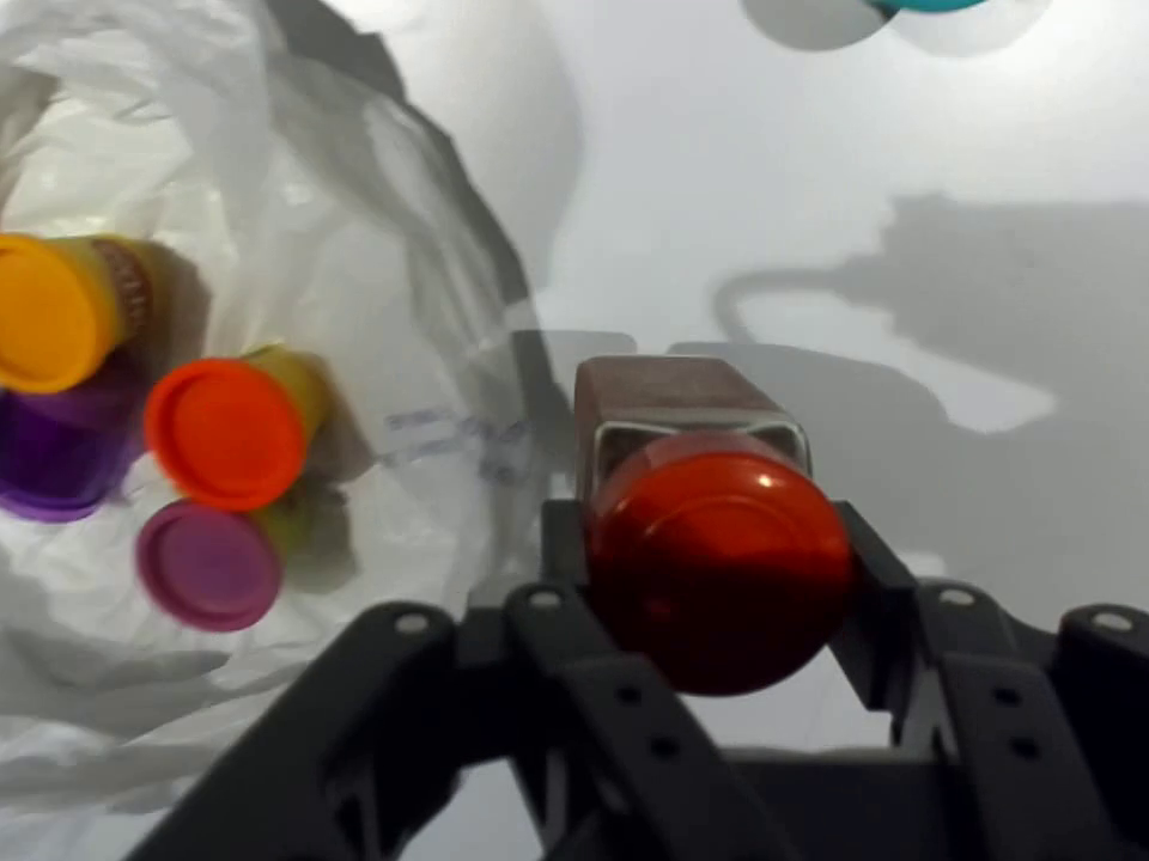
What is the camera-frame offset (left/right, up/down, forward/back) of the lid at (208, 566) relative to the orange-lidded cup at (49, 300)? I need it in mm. 38 millimetres to the right; 88 millimetres down; 31 millimetres forward.
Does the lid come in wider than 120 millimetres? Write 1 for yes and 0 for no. 0
